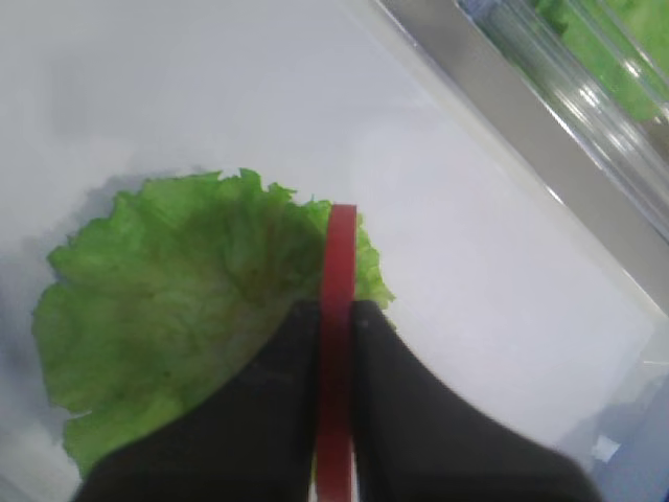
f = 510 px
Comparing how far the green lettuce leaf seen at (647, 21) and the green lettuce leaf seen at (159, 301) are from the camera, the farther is the green lettuce leaf seen at (647, 21).
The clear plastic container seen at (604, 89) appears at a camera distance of 19cm.
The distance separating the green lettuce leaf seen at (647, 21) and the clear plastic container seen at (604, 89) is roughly 5cm.
